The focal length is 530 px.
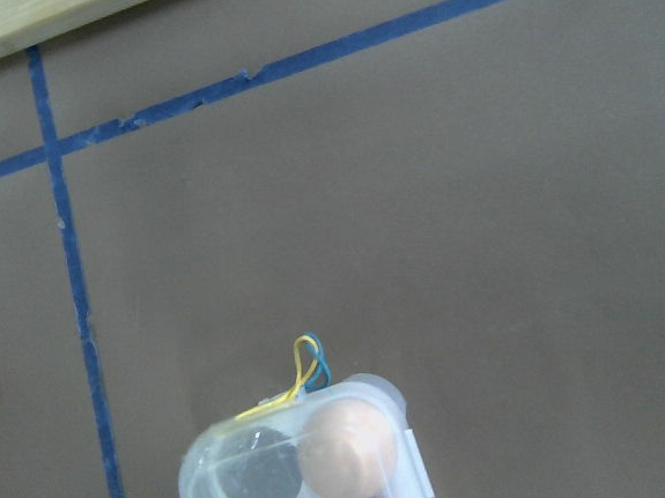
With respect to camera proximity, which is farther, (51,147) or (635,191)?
(51,147)

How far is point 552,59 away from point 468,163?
0.204 feet

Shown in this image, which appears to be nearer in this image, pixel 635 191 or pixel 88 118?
pixel 635 191

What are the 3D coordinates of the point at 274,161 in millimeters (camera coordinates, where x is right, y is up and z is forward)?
(-31, 47, 287)

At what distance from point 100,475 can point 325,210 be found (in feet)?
0.65

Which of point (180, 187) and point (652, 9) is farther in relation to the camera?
point (180, 187)

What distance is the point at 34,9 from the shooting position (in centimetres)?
30.5

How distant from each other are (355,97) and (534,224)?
0.11 metres

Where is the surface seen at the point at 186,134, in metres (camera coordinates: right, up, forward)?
(-0.081, 0.064, 0.298)

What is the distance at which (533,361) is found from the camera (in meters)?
0.26

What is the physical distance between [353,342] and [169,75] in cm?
18.1

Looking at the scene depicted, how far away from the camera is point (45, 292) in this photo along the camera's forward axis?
31.4 centimetres

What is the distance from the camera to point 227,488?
253 millimetres

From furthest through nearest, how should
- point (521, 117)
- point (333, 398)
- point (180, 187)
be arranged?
point (180, 187) → point (521, 117) → point (333, 398)

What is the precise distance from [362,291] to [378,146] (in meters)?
0.07

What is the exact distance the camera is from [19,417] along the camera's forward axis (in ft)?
1.03

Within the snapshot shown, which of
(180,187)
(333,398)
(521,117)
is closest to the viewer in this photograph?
(333,398)

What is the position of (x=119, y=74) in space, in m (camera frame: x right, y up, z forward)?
(-0.123, 0.101, 0.309)

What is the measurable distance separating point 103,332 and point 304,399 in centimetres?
13.5

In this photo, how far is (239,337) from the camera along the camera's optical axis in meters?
0.29

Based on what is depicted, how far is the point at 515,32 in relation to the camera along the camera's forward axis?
0.26 metres

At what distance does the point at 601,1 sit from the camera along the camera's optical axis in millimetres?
255

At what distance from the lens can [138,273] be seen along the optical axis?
0.990ft
